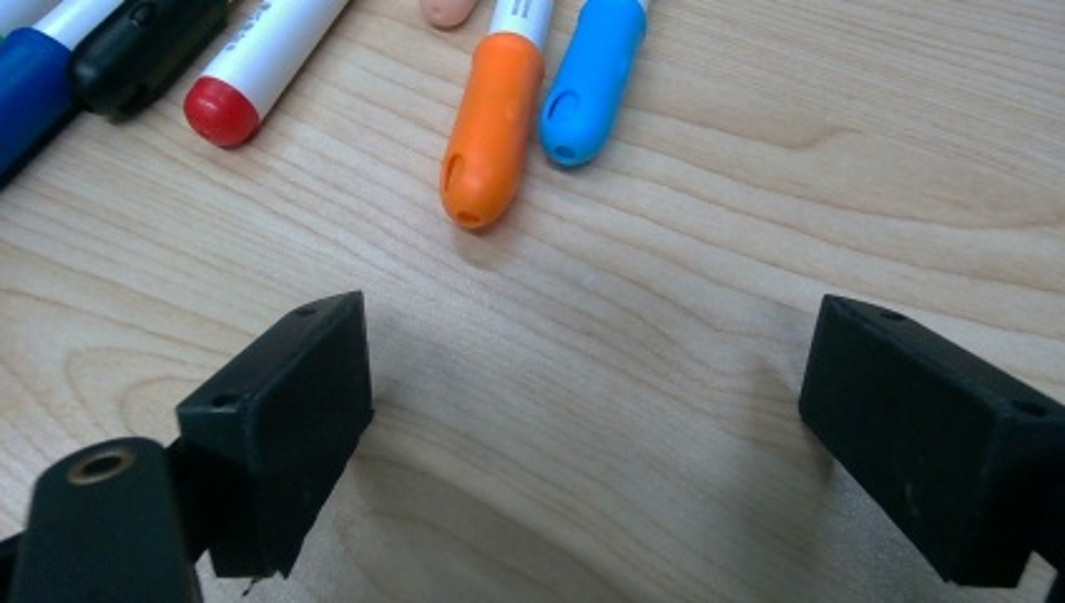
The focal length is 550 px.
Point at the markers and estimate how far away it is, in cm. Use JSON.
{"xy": [488, 119], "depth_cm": 11.4}
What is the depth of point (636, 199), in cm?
12.4
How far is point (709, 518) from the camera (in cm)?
9.4
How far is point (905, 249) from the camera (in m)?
0.118
